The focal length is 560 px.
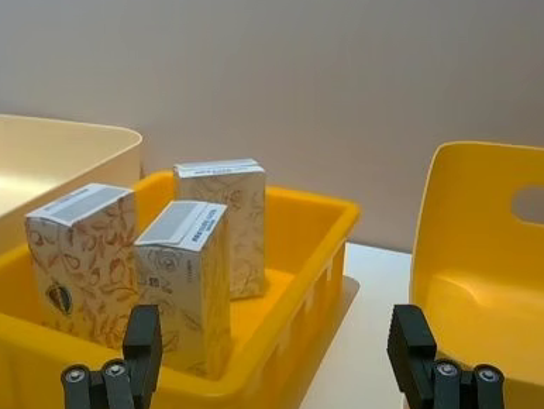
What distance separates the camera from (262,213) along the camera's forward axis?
0.399 m

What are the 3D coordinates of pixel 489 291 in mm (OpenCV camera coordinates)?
(173, 69, 449)

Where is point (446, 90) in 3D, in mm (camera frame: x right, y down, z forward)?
(142, -93, 460)

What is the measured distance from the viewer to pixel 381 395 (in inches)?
13.24

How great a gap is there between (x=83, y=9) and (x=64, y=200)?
0.301 m

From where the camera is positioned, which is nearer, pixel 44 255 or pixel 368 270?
pixel 44 255

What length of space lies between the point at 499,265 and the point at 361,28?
0.223m

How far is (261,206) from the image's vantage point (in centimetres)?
39.7

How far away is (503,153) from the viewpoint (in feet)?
1.384

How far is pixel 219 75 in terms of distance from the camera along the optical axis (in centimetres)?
52.2

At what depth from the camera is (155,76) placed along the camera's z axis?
0.546m

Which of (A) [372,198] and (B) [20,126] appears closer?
(A) [372,198]

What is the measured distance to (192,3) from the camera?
0.506 metres

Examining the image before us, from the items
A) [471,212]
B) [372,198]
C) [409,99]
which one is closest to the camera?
[471,212]

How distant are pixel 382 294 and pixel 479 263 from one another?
0.083 m

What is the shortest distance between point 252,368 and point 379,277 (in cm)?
25.0

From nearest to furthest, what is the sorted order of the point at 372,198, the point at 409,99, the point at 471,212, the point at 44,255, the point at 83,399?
the point at 83,399 → the point at 44,255 → the point at 471,212 → the point at 409,99 → the point at 372,198

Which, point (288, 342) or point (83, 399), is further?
point (288, 342)

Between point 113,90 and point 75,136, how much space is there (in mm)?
69

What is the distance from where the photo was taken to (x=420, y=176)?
49.3cm

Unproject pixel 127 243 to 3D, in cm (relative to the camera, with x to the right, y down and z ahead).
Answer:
(-9.1, 2.4, 34.4)

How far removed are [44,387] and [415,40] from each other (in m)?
0.370

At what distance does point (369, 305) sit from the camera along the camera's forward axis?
0.429m
